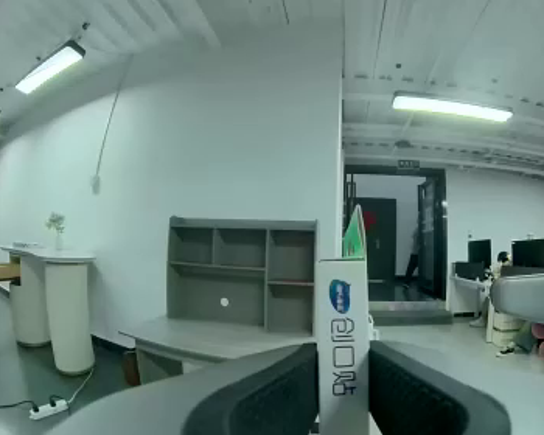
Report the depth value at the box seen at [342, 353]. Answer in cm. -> 8.8 cm
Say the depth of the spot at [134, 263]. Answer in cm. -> 154.1 cm
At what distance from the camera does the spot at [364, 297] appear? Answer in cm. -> 9.1 cm
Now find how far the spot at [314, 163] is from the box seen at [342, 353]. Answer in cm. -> 128.8 cm
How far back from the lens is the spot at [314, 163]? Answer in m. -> 1.306 m
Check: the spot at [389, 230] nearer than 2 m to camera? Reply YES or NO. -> NO
